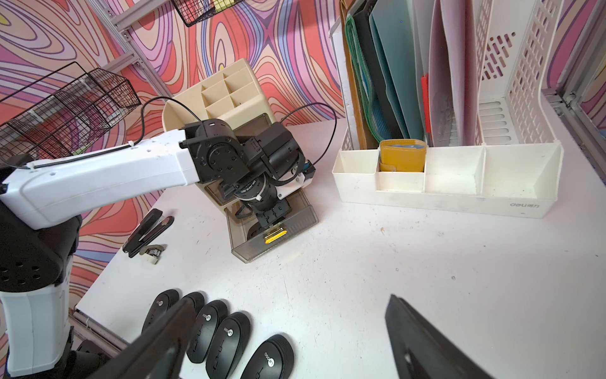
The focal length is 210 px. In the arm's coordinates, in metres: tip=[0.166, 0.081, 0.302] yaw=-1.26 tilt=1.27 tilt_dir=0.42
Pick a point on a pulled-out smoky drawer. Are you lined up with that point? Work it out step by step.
Pulled-out smoky drawer: pixel (259, 251)
Going straight down, the gripper lands: below the picture
Gap right in the picture ≈ -0.176 m
Gap up in the picture ≈ 0.207 m
Picture right, in the arm's axes = (cos(yaw), sin(yaw)) = (cos(-1.26), sin(-1.26)) = (0.306, -0.952)
Picture up, in the arm's axes = (-sin(yaw), cos(yaw)) = (0.952, 0.306)
Move = gap right * picture right + gap up * picture up = -0.176 * (0.306, -0.952) + 0.207 * (0.952, 0.306) = (0.143, 0.231) m
Goal = tip + move = (0.166, 0.081) + (0.143, 0.231) = (0.309, 0.312) m
Distance to move = sqrt(0.143^2 + 0.231^2) = 0.272 m
Lined up (within 0.02 m)? 0.272 >= 0.02, so no
